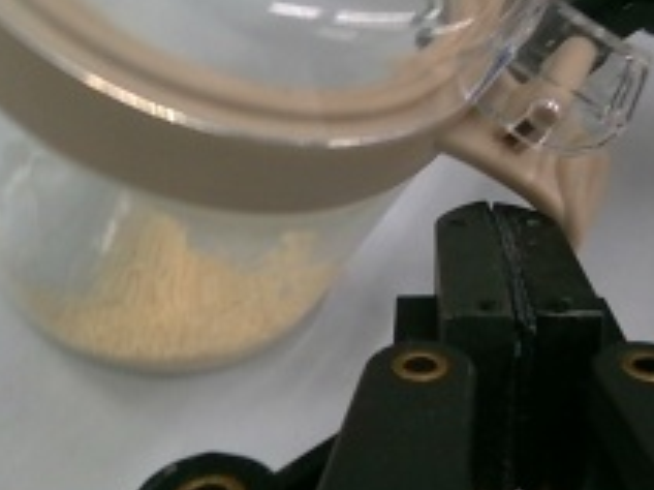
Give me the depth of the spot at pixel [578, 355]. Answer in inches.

3.1 in.

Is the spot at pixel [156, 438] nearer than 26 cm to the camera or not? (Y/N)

Y.

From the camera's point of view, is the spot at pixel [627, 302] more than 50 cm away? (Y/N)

N.

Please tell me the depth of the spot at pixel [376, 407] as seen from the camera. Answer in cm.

6.6 cm.

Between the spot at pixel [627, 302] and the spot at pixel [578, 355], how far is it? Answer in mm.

145 mm.

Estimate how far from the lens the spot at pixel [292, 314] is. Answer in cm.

15.9 cm.

